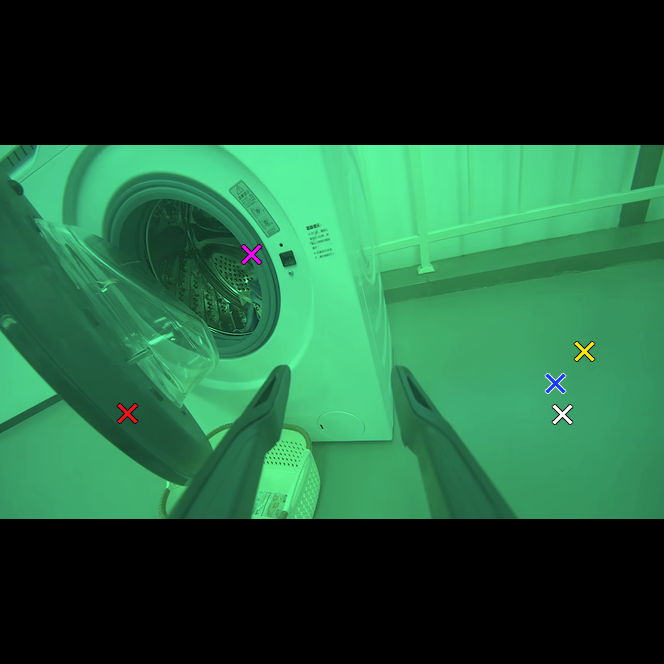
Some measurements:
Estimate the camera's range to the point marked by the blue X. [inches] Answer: Somewhere near 23.0 inches.
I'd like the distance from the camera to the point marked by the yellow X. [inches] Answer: That's 25.0 inches.
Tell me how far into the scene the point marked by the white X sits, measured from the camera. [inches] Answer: 20.3 inches.
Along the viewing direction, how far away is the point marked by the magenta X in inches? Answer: The camera is 15.0 inches from the point marked by the magenta X.
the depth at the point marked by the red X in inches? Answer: I'd say 7.4 inches.
